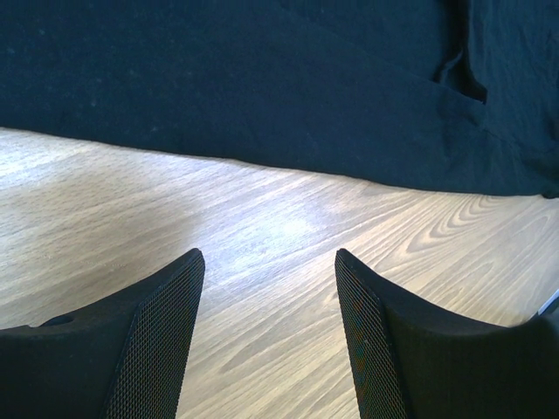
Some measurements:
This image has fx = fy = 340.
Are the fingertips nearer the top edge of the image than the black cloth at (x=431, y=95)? no
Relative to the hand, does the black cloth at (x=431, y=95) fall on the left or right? right
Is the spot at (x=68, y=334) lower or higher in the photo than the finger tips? lower
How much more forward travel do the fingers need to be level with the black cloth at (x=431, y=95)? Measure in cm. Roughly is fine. approximately 19 cm
